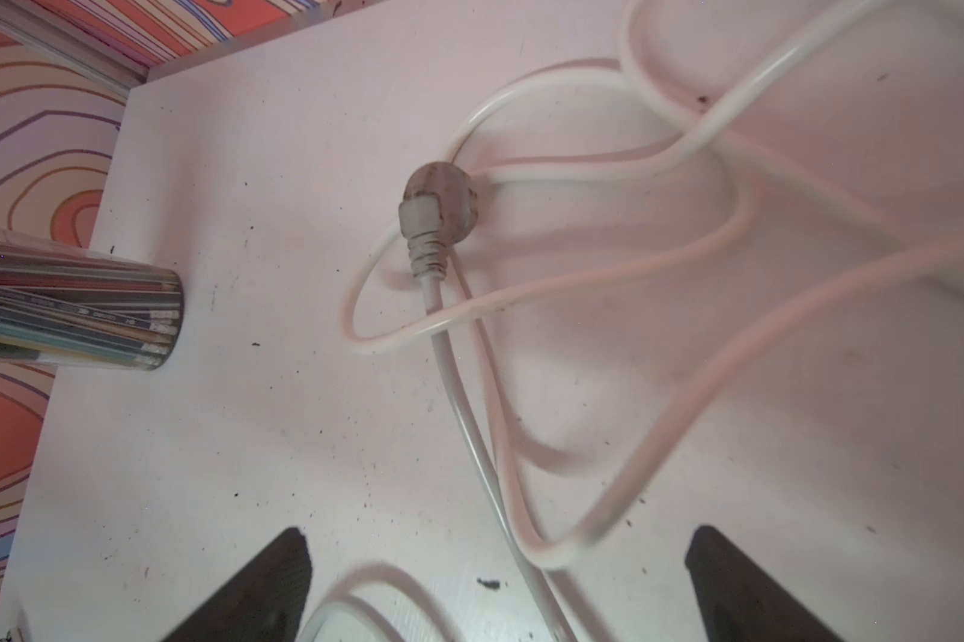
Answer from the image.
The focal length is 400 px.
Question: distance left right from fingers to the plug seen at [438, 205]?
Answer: 25 millimetres to the left

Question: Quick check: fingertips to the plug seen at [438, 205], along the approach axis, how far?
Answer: 102 millimetres

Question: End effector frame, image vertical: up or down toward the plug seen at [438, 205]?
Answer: up

